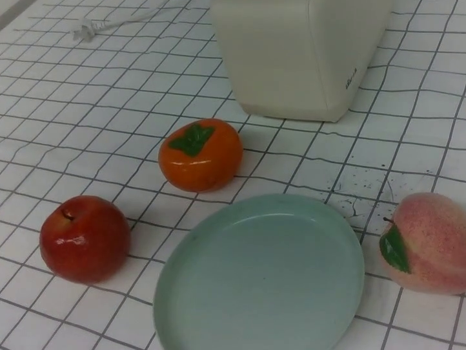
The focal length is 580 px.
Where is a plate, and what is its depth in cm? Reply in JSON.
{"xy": [263, 274], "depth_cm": 52.2}
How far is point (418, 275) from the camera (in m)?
0.434
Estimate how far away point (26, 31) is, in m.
1.069
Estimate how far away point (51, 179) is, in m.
0.714
